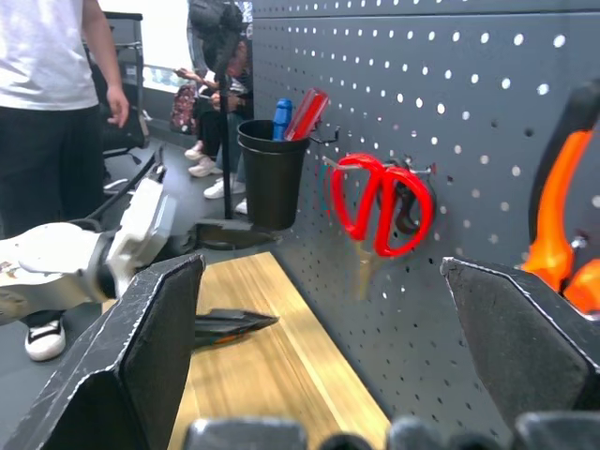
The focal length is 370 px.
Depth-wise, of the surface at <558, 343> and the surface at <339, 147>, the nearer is the surface at <558, 343>.
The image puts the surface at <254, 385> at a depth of 407mm.
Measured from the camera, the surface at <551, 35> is 198mm away.
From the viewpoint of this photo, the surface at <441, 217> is 290mm away.
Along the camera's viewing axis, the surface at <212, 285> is 567mm out.
